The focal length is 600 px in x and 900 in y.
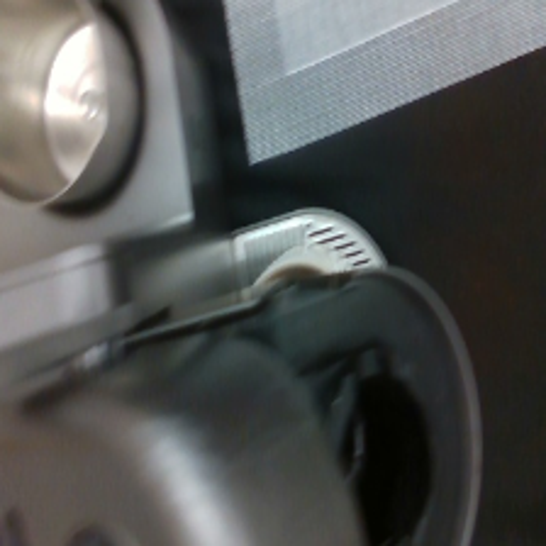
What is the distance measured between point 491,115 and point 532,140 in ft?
0.114

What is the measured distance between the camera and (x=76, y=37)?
0.433 meters

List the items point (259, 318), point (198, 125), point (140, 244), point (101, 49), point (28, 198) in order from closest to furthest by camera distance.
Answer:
point (259, 318), point (140, 244), point (101, 49), point (28, 198), point (198, 125)

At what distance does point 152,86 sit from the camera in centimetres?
38.3

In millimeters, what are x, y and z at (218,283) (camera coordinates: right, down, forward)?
(-47, 5, 438)

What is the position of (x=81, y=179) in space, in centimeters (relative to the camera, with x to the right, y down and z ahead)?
(-11.6, -3.6, 34.8)

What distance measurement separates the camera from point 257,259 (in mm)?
495

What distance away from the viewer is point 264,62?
50.8cm

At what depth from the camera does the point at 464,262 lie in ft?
1.626

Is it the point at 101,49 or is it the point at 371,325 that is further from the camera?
the point at 101,49

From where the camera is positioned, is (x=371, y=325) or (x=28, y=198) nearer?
(x=371, y=325)

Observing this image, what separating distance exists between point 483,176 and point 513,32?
0.078 metres

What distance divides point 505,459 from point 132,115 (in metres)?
0.347

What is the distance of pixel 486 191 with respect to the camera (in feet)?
1.610

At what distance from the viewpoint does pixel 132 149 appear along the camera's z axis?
38.5 cm

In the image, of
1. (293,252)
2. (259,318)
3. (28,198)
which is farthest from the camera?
(293,252)

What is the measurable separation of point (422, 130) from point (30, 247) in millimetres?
305

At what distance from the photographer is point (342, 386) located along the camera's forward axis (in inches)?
9.27

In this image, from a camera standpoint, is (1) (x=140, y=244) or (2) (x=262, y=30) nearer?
(1) (x=140, y=244)

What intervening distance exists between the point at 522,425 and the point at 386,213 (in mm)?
160

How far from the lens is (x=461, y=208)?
494 mm

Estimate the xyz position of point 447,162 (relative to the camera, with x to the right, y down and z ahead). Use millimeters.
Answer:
(136, -61, 493)

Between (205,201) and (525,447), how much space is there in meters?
0.293
